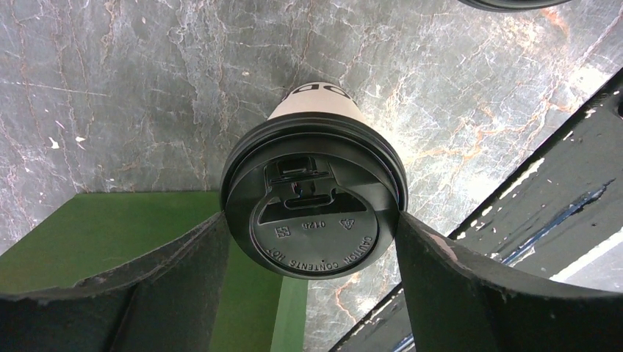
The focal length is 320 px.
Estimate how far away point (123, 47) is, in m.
0.22
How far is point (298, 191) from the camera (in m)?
0.13
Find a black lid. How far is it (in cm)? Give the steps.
Position in the image: (314, 187)
Opposite edges: (221, 195), (405, 195)
Span in the image = 405 − 221 = 184 px
True span ≈ 8.0 cm
Distance from the camera = focal length × true span / span in the image = 320 × 8.0 / 184 = 13.9 cm
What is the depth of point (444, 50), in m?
0.21
